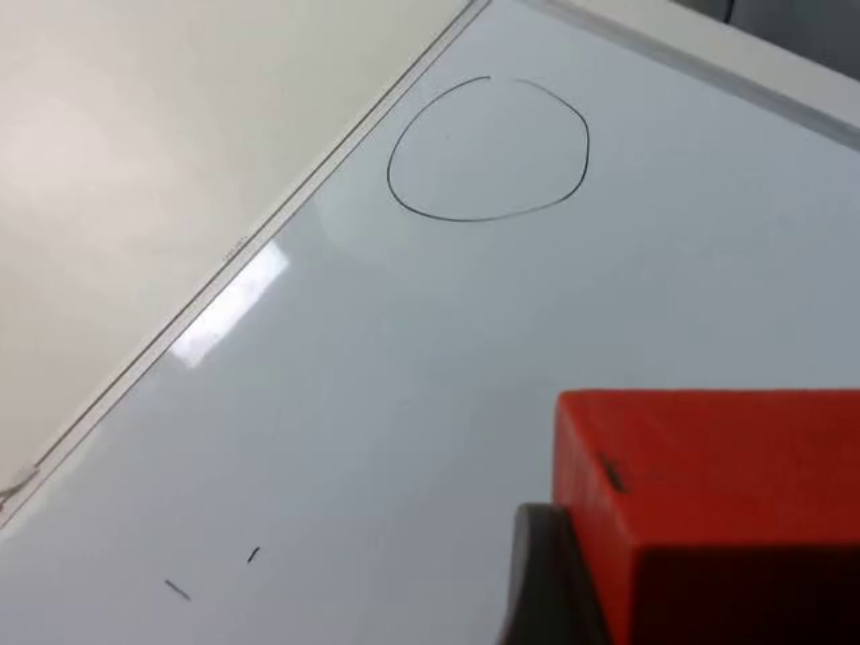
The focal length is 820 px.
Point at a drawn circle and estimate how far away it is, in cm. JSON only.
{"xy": [489, 148], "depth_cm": 54.4}
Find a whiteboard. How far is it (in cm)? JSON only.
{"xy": [403, 376], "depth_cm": 47.4}
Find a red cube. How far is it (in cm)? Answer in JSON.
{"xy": [720, 518], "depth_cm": 8.2}
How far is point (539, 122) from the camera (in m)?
0.550
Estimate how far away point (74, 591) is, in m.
0.435
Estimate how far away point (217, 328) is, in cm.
50.0
